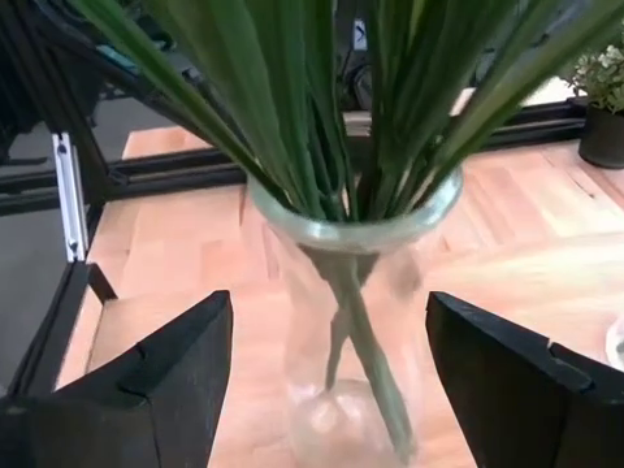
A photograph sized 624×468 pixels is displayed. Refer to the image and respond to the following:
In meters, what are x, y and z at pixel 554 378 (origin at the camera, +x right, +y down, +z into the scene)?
(0.036, 0.022, 0.064)

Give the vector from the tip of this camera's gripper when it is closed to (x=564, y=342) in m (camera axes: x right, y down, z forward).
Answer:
(0.119, 0.036, 0.103)

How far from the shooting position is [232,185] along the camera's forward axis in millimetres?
577

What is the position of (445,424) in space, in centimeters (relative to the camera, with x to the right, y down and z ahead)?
(5.9, 8.5, 18.8)

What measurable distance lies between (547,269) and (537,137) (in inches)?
16.43

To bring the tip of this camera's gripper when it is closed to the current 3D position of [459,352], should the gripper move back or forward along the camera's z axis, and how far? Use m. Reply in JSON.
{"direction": "back", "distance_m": 0.020}

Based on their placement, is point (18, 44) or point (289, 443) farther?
point (18, 44)

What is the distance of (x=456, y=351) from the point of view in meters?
0.09

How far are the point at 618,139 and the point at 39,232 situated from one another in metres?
2.06

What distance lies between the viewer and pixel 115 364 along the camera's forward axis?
0.07 m

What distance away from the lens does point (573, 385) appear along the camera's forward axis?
6.2 centimetres

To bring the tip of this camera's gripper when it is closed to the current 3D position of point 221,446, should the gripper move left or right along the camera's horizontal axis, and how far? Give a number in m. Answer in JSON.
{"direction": "left", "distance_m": 0.047}

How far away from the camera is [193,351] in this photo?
0.07 m

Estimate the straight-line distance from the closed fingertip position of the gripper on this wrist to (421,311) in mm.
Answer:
136

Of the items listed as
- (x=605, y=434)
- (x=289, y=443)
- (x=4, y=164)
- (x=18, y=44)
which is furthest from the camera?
(x=4, y=164)

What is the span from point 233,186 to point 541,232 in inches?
15.02

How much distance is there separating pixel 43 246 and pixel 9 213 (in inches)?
54.62

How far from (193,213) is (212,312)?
47.1 cm

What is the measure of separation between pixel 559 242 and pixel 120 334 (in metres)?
0.27

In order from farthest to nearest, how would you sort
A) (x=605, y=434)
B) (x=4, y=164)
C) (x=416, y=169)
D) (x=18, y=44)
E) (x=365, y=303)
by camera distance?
(x=4, y=164)
(x=18, y=44)
(x=365, y=303)
(x=416, y=169)
(x=605, y=434)

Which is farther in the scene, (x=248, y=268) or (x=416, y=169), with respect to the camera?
(x=248, y=268)

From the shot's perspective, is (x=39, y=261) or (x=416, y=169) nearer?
(x=416, y=169)

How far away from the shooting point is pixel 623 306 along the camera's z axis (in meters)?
0.23

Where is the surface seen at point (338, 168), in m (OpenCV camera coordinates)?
(0.005, -0.013, 0.081)

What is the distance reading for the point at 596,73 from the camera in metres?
0.45

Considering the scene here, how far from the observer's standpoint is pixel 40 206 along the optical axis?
1.858ft

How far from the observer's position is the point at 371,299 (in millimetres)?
103
